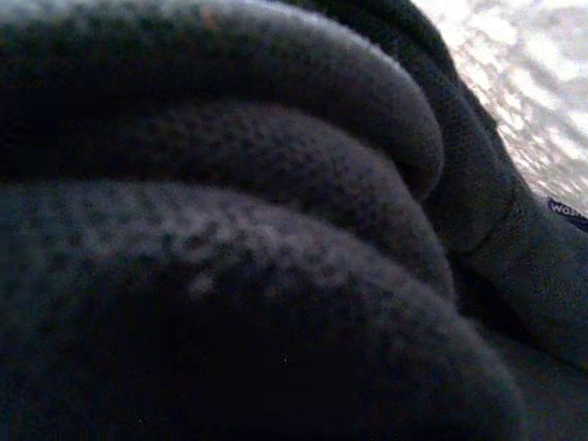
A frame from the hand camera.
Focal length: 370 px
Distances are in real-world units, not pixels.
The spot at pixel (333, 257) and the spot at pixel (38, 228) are 4 cm apart.
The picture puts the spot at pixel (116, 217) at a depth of 4 cm.
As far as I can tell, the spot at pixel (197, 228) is 5 cm from the camera.
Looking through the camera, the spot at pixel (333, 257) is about 6 cm away.
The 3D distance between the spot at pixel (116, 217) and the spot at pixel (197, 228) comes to 1 cm.
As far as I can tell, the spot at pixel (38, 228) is 4 cm from the camera.
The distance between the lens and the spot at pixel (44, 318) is 4 cm.
